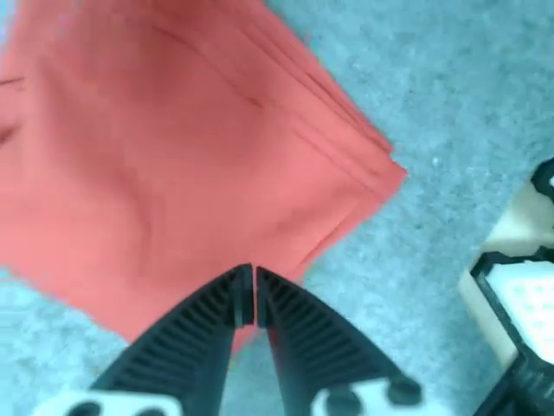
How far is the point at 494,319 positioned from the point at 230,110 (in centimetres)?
17.5

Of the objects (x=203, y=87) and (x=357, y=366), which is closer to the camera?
(x=357, y=366)

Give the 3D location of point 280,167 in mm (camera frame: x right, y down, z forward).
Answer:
(5, -16, 176)

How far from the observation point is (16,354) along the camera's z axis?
22.8 centimetres

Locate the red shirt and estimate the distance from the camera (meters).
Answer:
(174, 156), 0.175 meters

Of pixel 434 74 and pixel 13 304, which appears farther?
pixel 13 304

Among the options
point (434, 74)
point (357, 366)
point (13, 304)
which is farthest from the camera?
point (13, 304)

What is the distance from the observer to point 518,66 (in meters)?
0.153

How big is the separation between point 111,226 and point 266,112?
9.3 centimetres

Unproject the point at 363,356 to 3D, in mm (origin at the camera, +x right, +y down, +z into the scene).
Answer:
(21, 34, 88)

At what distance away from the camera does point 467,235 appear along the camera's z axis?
18.7 centimetres

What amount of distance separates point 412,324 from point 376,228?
6.4cm

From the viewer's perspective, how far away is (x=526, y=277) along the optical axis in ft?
0.589

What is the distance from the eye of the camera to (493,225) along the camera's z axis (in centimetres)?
18.4

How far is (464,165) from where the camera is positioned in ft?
0.563

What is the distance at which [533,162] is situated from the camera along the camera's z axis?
0.170 meters

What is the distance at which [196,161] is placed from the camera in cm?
17.6

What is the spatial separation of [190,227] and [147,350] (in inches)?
4.04
